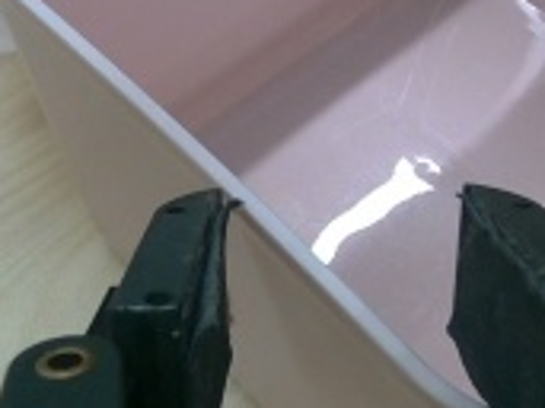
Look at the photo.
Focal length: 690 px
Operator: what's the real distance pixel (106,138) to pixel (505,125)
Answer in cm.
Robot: 17.4
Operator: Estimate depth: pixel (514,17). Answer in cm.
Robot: 29.3
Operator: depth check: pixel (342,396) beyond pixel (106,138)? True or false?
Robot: False
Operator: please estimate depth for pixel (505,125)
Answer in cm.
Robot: 26.5
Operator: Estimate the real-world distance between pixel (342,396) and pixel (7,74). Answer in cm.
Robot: 21.3
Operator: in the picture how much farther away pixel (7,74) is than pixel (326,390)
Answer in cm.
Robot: 14.9
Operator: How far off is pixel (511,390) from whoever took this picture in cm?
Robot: 8.1
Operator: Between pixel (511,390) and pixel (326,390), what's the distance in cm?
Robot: 5.2
